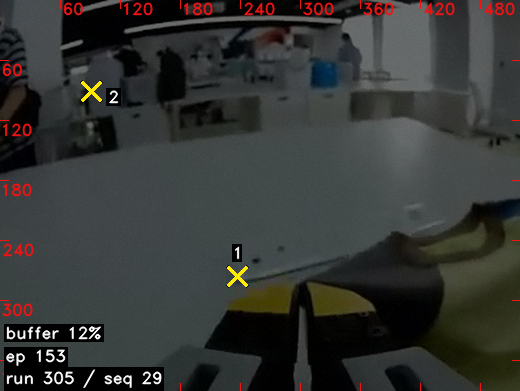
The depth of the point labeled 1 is 0.9 ft.
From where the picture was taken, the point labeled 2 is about 5.6 ft away.
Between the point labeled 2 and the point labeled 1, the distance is 6.9 ft.
